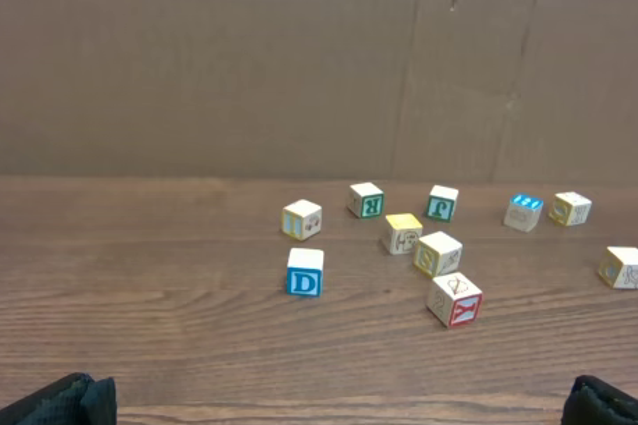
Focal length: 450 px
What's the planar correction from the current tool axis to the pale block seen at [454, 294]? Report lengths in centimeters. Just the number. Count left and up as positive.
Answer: (-10.4, -12.3)
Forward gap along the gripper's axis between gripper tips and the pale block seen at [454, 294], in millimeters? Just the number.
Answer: 232
